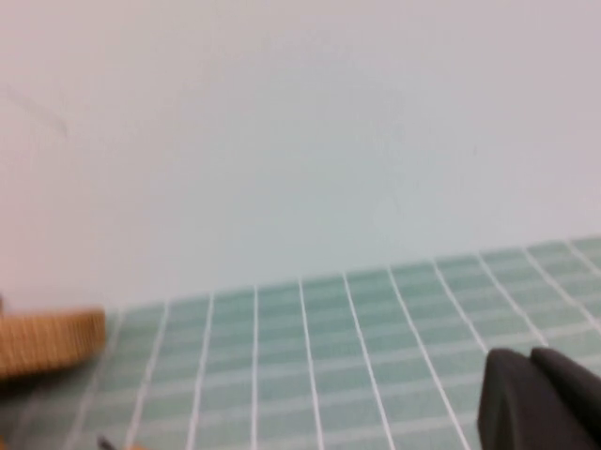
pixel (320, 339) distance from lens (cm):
45
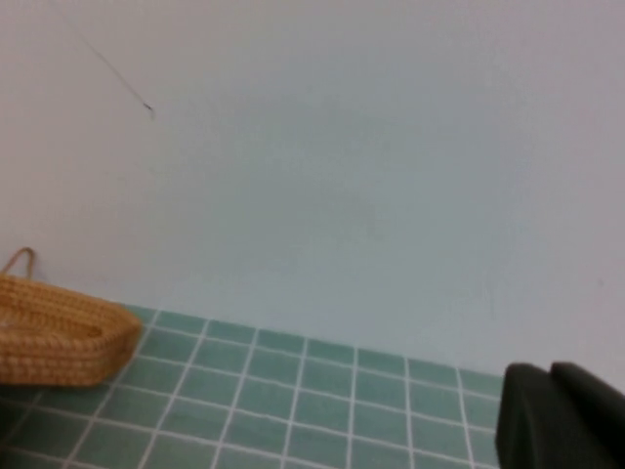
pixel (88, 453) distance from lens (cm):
37
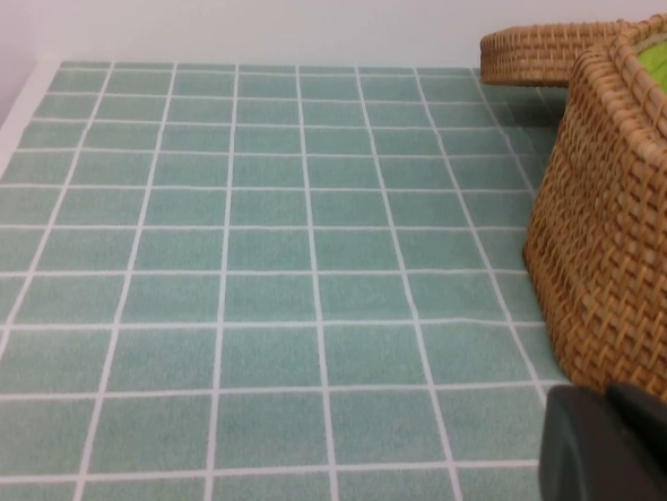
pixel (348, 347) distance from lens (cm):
38
